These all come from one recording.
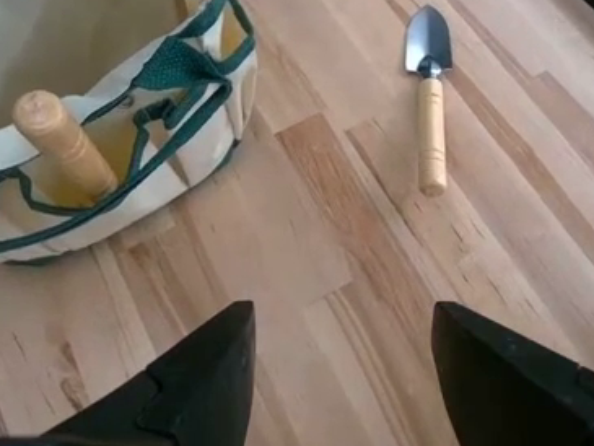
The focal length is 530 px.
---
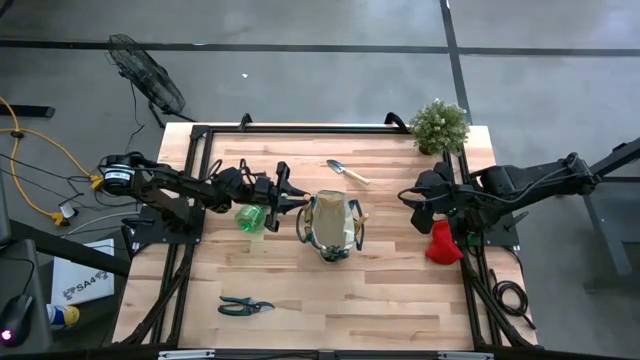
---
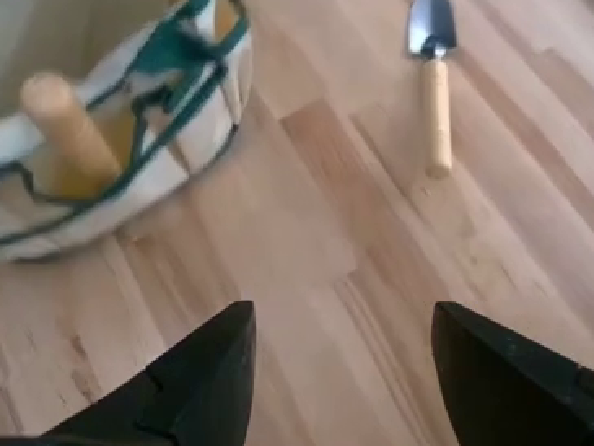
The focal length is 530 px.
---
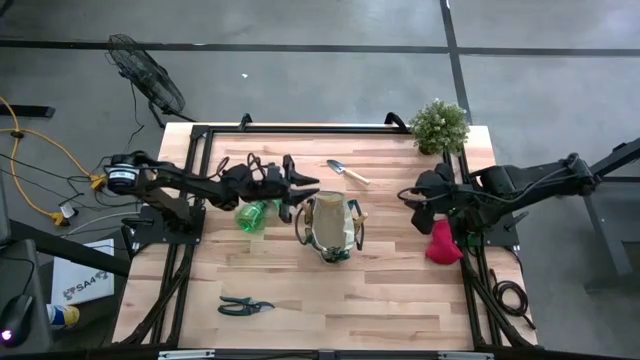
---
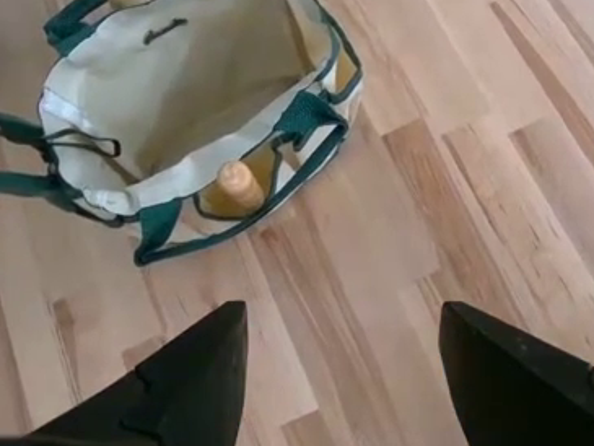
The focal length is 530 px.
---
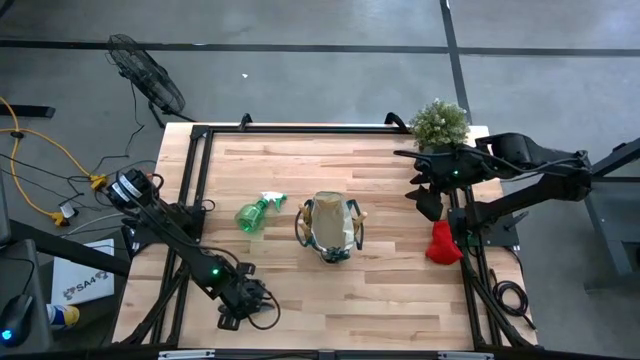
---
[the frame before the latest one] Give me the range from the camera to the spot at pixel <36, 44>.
~20.5 inches.
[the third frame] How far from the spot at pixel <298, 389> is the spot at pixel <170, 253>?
~4.7 inches.
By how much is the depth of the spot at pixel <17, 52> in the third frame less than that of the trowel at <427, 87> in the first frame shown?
2.2 inches.
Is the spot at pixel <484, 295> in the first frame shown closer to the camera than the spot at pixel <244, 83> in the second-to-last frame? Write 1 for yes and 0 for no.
1
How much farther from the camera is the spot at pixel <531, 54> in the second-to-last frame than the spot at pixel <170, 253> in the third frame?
3.7 inches.
